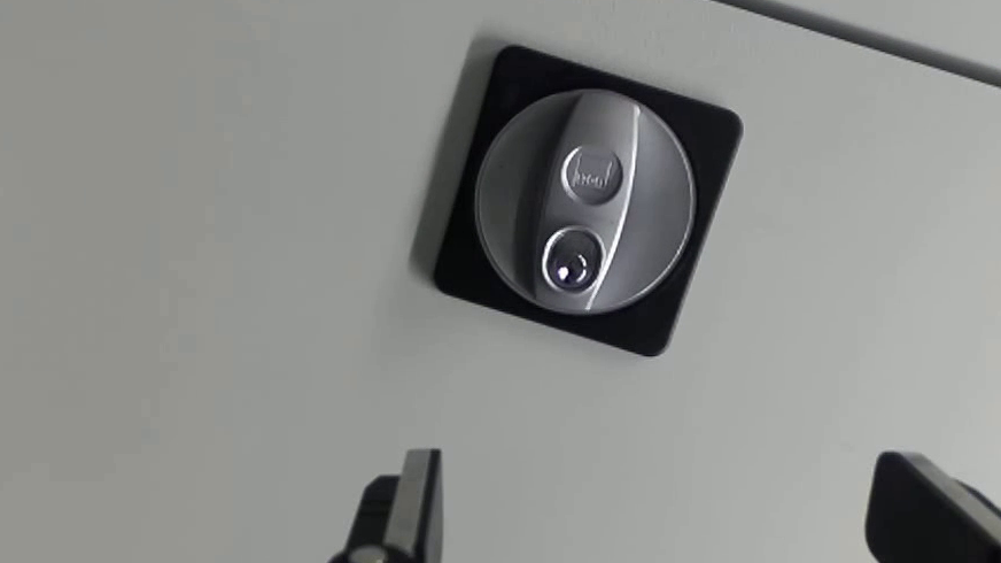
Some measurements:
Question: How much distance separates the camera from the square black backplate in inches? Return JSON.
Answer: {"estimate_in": 10}

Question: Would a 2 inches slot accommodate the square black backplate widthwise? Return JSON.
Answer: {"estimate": false}

